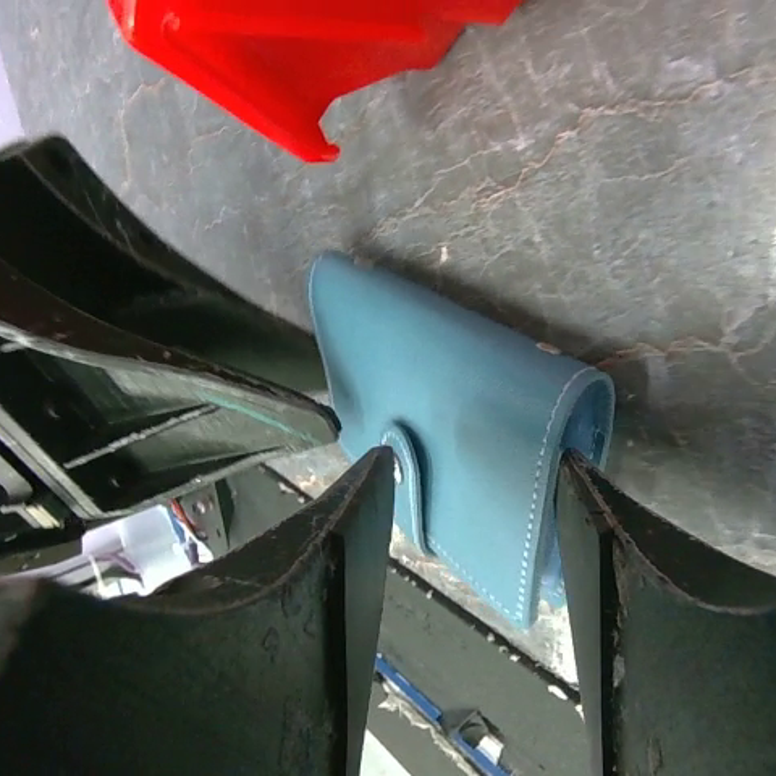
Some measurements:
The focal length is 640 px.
> How far does the TCP still need to travel forward to reach the level of the red bin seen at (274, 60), in inches? Leave out the unit.
1.7
> left or right of the jaws: the red bin
left
